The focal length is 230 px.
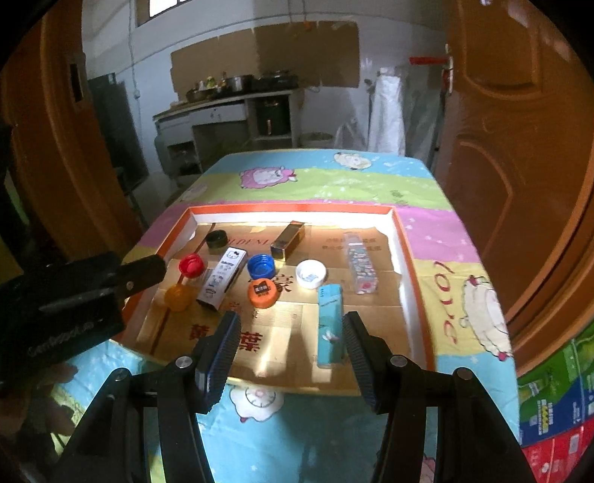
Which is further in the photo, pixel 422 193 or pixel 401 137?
pixel 401 137

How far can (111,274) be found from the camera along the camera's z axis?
9.3cm

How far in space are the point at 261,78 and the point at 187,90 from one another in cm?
101.1

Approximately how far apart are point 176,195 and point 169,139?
812 millimetres

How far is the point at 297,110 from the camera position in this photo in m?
1.58

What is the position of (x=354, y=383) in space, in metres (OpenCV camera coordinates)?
(0.048, 0.116, 0.161)

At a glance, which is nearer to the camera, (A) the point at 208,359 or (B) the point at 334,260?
(A) the point at 208,359

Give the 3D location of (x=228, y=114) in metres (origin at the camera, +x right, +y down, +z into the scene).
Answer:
(-0.501, -0.957, 1.493)

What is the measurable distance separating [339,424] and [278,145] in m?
1.82

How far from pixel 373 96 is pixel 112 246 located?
1639 millimetres

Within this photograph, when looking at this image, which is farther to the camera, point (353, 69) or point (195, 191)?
point (353, 69)

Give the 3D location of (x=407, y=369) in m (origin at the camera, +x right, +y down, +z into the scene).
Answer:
(0.041, 0.046, 0.068)

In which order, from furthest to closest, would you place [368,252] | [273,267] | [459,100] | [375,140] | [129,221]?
1. [375,140]
2. [459,100]
3. [129,221]
4. [368,252]
5. [273,267]

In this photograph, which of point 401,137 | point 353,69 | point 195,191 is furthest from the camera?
point 353,69

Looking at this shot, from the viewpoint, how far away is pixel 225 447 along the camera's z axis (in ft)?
0.40

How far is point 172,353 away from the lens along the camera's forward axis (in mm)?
186

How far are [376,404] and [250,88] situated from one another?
1889mm

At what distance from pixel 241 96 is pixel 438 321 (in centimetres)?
172.6

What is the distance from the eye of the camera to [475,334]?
0.578ft

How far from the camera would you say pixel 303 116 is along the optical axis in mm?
1861

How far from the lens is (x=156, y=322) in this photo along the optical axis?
211 mm

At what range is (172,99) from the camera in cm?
185.5

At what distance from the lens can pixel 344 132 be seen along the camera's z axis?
4.087ft
